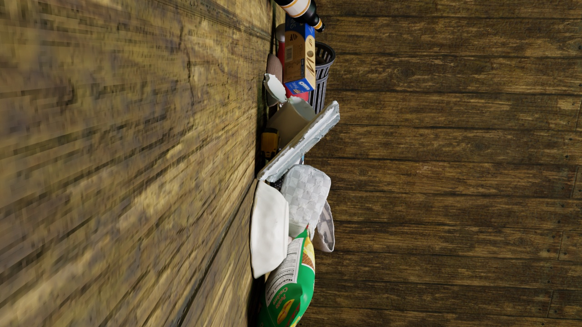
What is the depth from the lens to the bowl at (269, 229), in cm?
81.5
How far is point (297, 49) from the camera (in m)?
0.941
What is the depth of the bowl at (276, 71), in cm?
93.3
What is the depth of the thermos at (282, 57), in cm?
111.3
